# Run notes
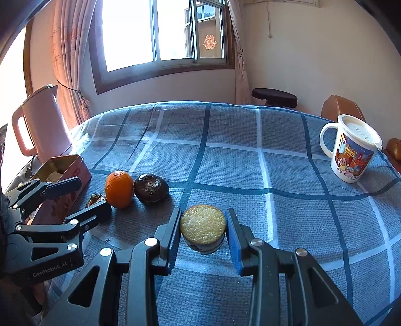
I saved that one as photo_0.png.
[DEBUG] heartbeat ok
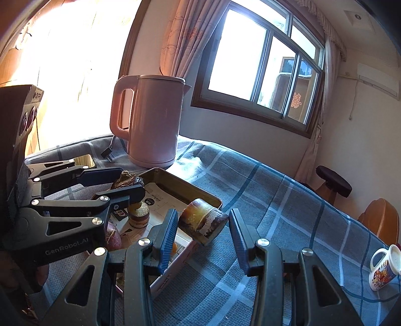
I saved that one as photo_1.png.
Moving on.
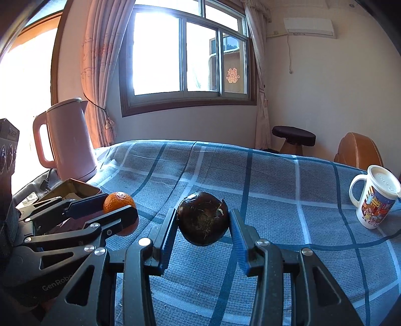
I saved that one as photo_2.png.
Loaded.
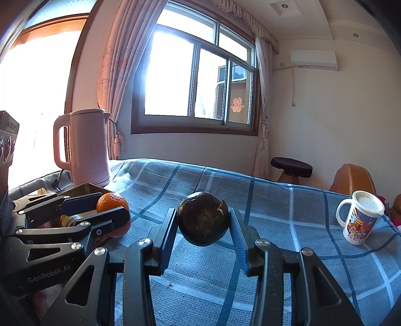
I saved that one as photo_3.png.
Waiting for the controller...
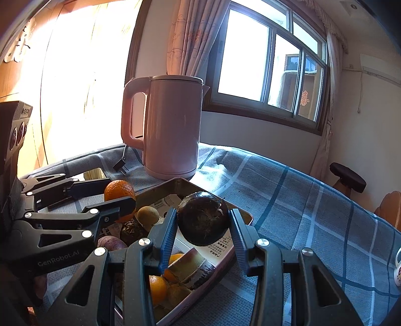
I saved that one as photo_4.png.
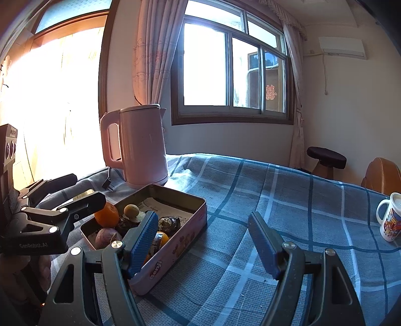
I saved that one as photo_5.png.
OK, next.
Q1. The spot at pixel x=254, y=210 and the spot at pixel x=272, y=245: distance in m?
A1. 0.258

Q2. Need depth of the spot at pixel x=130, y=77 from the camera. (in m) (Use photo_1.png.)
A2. 0.282

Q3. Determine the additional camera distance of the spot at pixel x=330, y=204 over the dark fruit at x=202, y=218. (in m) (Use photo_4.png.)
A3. 0.146

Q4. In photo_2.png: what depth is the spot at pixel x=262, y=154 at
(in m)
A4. 0.306

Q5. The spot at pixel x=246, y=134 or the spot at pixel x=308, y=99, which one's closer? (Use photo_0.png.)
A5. spot at pixel x=246, y=134

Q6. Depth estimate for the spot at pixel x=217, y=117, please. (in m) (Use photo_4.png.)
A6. 1.099

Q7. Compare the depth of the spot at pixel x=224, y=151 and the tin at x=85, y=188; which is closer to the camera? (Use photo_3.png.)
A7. tin at x=85, y=188

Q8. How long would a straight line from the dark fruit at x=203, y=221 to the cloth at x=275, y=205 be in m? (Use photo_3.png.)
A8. 0.273

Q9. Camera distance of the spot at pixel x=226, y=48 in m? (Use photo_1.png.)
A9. 0.950

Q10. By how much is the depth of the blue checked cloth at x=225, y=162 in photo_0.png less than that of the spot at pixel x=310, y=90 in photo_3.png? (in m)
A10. 1.409

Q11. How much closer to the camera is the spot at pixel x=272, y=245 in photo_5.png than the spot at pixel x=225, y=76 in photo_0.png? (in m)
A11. 1.699

